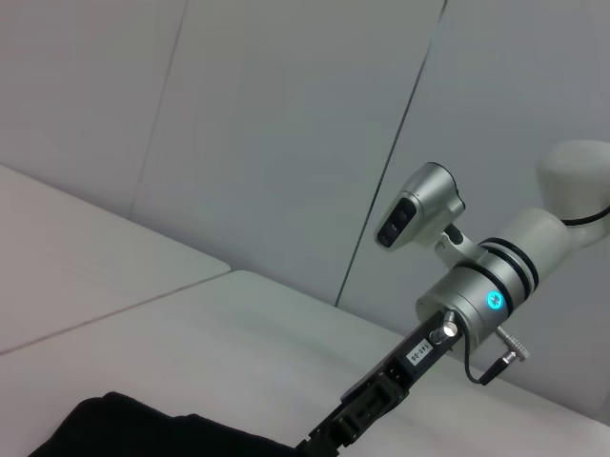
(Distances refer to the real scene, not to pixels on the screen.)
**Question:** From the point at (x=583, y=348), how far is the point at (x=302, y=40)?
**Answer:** 58.2 cm

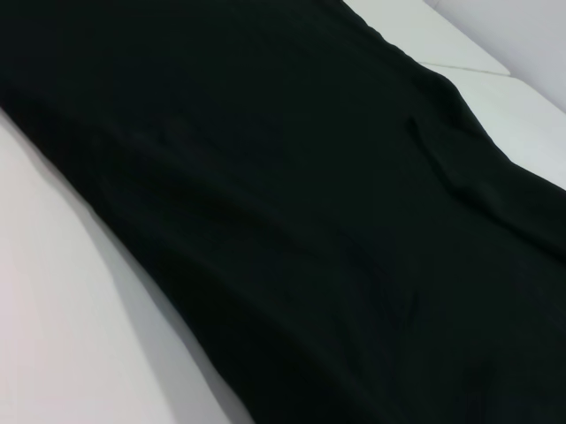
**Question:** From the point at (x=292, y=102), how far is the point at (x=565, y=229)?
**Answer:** 27.6 cm

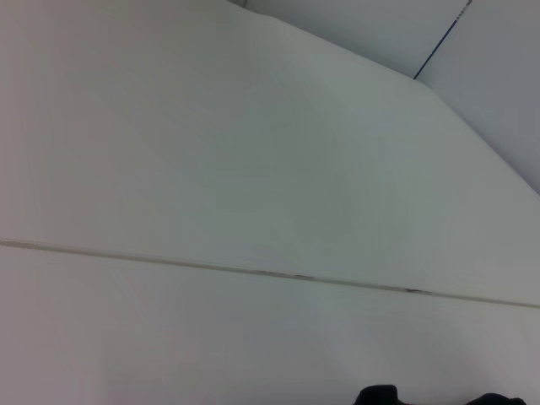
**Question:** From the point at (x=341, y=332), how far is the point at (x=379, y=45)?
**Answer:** 74.3 cm

